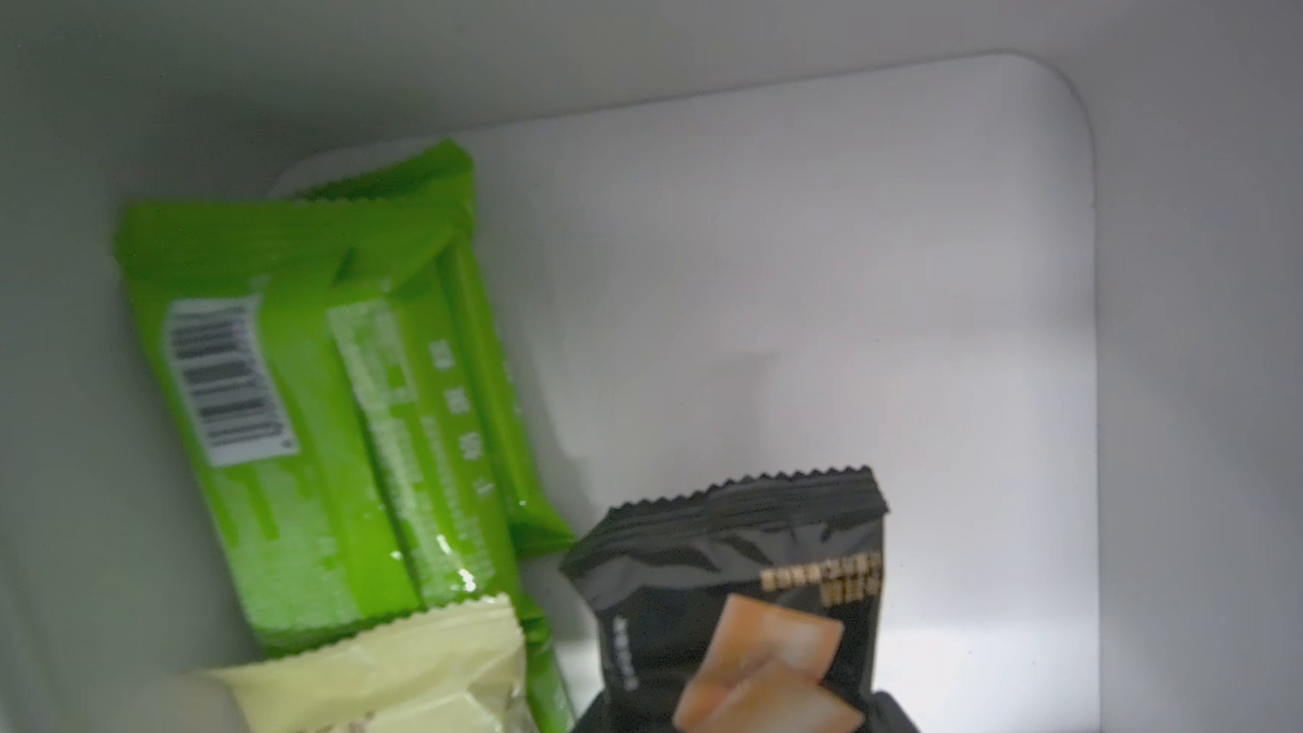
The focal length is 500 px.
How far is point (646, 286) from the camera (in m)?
0.105
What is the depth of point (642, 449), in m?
0.109
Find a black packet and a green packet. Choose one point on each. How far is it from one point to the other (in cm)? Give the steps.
Black packet: at (728, 582), depth: about 6.8 cm
Green packet: at (289, 301), depth: about 7.7 cm
Difference across the image: about 7.7 cm
Depth difference = 7.7 - 6.8 = 0.9 cm
Distance = sqrt(difference across the image^2 + depth difference^2) = sqrt(7.7^2 + 0.9^2) = 7.8 cm
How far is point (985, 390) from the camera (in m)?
0.111
